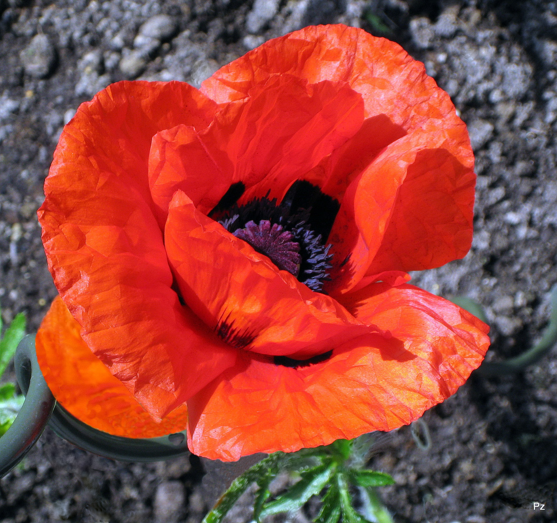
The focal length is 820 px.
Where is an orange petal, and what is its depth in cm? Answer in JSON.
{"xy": [127, 243], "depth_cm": 19.6}
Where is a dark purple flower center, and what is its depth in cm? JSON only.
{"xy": [284, 229], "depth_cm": 24.5}
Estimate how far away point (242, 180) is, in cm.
22.9
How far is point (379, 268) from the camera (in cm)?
23.3
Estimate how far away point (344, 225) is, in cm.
24.3
